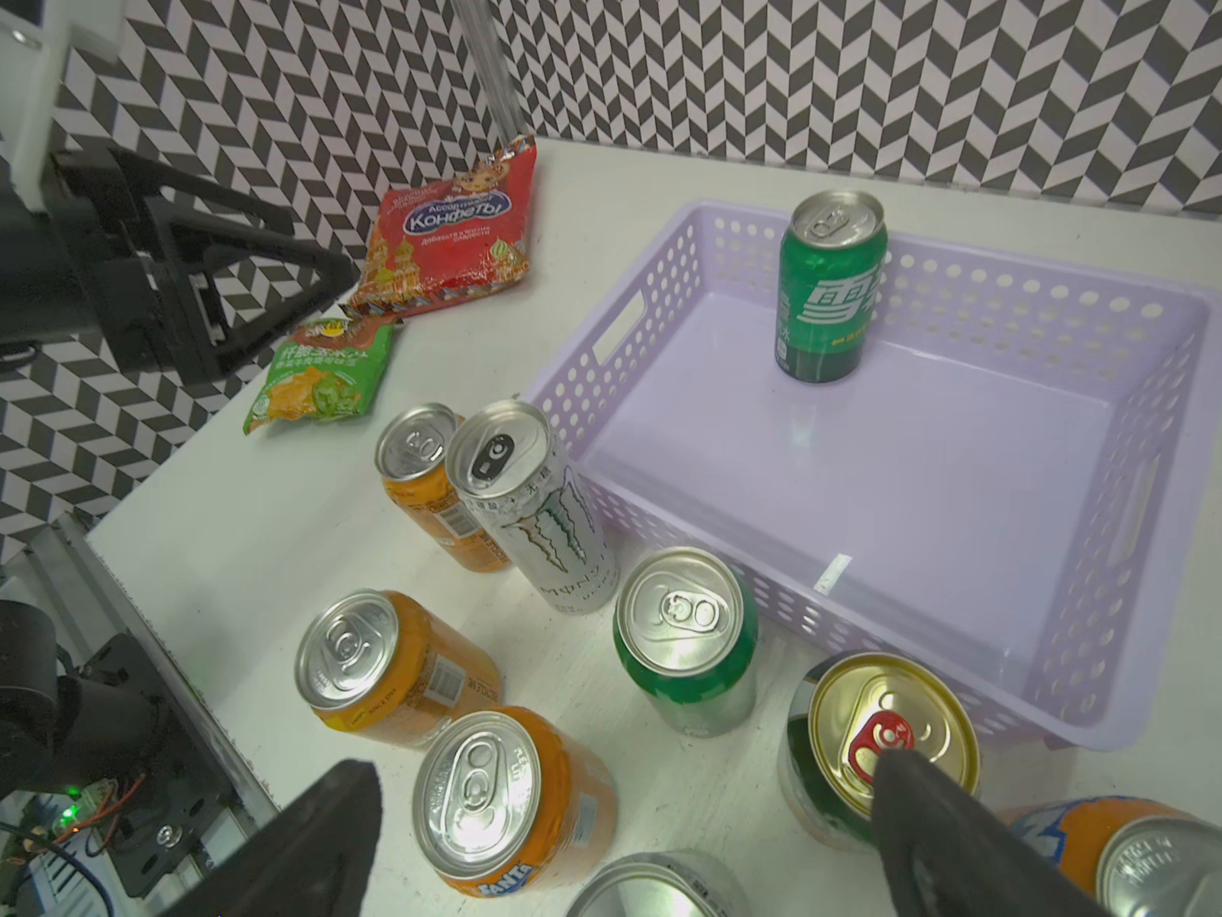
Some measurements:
Looking at the green-and-gold can at <832, 250>, how wide is it (m)? Digits only.
0.061

The lavender basket or the orange can at <389, 673>: which one is nearer the camera?
orange can

Which is further into the scene, the green-and-gold can at <832, 250> or the gold-topped can at <868, 704>?
green-and-gold can

